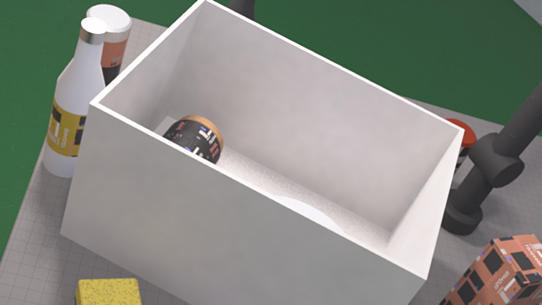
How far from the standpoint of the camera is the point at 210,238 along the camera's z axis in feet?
2.768

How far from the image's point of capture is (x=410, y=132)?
3.363ft

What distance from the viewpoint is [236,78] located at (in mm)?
1074

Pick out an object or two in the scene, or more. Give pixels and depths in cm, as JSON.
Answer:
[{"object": "bottle", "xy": [75, 99], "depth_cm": 91.1}]

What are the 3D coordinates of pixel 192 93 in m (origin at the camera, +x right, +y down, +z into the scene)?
(-0.119, -0.089, 1.116)

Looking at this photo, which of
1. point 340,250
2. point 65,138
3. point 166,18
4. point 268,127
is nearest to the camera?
point 340,250

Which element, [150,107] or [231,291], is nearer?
[231,291]

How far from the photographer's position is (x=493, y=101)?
9.153 ft

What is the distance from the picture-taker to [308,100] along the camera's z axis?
1.053 metres

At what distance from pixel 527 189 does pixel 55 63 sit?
1.362 meters

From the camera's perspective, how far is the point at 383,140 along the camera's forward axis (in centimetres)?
104.7

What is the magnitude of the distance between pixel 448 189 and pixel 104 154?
16.01 inches

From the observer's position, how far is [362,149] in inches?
42.05

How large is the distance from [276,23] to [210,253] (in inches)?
75.00

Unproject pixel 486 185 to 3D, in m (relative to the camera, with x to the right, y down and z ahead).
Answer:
(0.327, 0.050, 1.130)

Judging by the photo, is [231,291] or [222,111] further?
[222,111]

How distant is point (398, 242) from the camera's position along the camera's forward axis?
1.015m

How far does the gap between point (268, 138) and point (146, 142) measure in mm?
344
